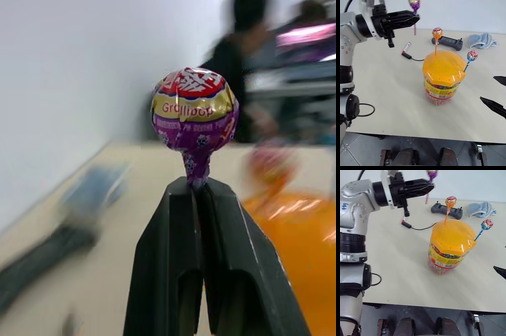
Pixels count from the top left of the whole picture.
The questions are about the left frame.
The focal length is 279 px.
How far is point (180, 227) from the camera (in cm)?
6.8
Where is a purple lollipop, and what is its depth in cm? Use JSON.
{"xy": [194, 112], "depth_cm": 8.4}
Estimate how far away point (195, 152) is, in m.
0.087
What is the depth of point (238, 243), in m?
0.064
